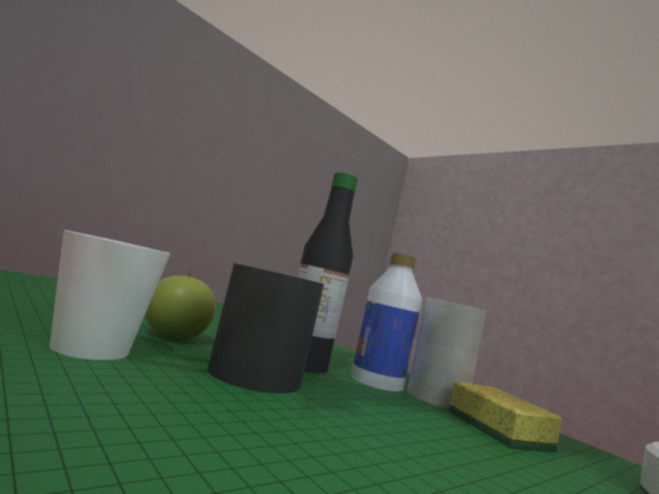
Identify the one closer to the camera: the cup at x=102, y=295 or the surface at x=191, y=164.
The cup at x=102, y=295
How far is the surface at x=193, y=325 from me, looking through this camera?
44.6 cm
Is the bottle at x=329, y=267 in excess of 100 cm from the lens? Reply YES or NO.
NO
